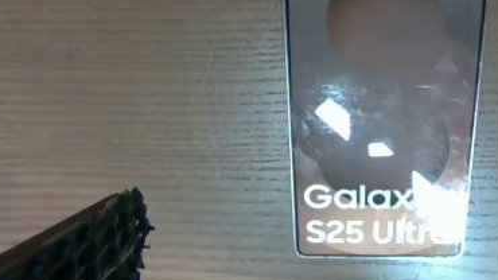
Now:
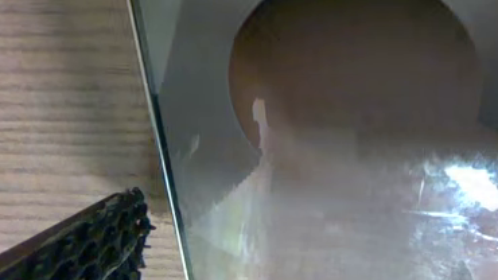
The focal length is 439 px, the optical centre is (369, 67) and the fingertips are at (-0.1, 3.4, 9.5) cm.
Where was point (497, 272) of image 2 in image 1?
[459, 122]
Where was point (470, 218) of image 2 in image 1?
[444, 89]
